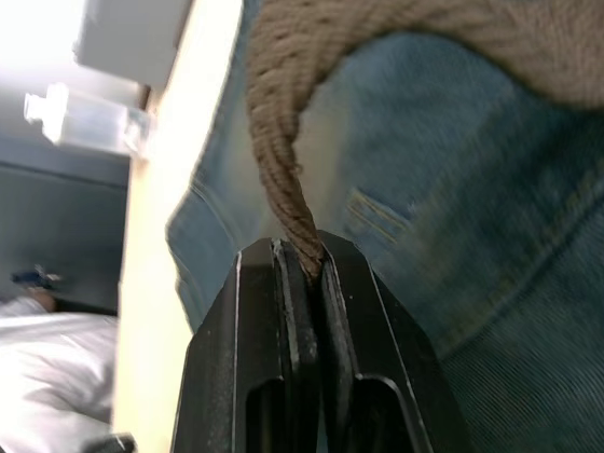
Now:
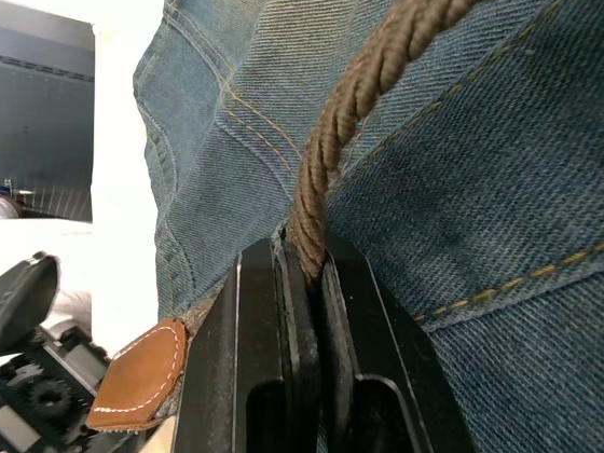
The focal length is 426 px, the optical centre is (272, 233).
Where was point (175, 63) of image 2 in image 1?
[200, 222]
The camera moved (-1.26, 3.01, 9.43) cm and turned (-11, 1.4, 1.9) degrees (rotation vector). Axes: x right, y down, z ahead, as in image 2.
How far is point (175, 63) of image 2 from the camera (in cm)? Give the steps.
Match in image 1: (200, 222)
Lens distortion: small
Without the rotation = (200, 222) rotated by (11, -1.4, -1.9) degrees = (186, 141)
Parallax in y = 141 - 63 = 78 px
Pixels from centre = 141 - 233 = -92 px
Depth = (focal length · move down - pixels from centre · move ahead) / parallax = (426 · 3.01 - (-92) · 9.43) / 78 = (1282.26 - (-867.56)) / 78 = 2149.82 / 78 = 27.6 cm
